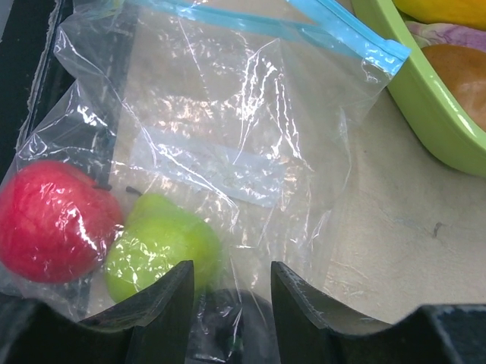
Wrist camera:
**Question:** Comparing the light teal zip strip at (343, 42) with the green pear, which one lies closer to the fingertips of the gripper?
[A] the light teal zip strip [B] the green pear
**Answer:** B

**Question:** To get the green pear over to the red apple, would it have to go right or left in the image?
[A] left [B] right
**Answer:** A

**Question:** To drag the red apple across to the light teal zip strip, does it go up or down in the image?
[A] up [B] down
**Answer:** A

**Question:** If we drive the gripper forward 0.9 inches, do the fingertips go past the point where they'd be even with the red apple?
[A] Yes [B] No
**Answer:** B

